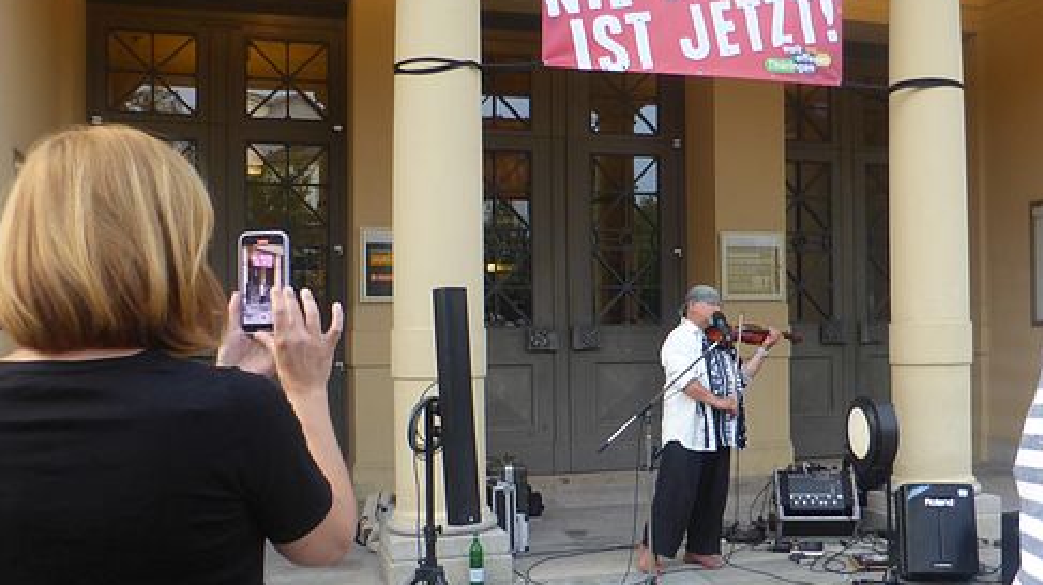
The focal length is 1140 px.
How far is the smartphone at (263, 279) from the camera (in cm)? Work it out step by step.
Opposite edges: (263, 231), (263, 331)
Physical span across the view ≈ 15.1 cm
Span in pixels = 331 − 231 = 100 px
Depth = focal length × physical span / span in pixels = 1140 × 15.1 / 100 = 172.1 cm
